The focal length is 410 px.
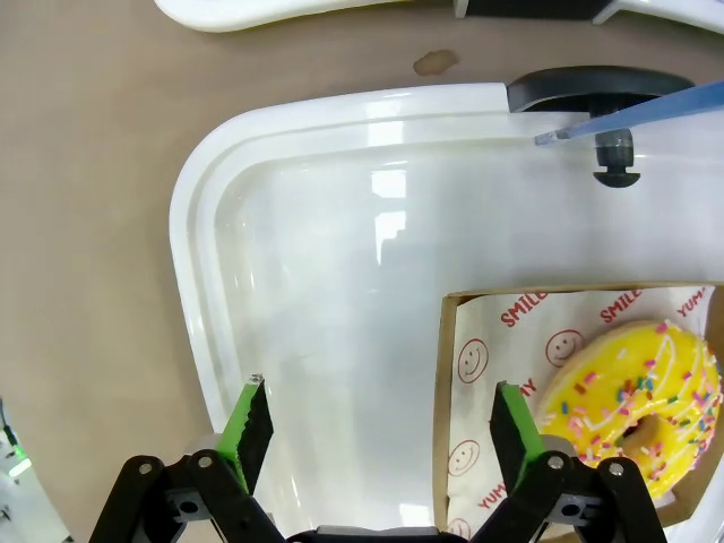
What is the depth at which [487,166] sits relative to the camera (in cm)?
14.2

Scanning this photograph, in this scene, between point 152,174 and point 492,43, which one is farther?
point 152,174

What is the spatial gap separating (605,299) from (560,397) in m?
0.045

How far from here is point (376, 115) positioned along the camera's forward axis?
4.96 inches

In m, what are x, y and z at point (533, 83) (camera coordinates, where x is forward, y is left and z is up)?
(0.095, -0.046, 0.053)

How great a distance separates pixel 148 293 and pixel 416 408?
140 mm

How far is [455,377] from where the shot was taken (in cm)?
15.2

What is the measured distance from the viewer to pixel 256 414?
0.408 ft

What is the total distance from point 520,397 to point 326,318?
8.2 cm

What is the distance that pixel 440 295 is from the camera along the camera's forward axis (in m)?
0.158

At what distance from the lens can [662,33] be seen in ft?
0.396

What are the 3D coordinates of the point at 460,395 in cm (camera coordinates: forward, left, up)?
(15.7, -3.9, -4.6)

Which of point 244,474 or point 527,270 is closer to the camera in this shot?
point 244,474

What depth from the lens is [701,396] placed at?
11.9 cm

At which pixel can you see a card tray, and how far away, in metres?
(487,341), 0.156 metres

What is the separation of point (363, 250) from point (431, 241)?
0.026 meters

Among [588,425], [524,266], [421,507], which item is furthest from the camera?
[421,507]

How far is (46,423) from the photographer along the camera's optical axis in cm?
23.1
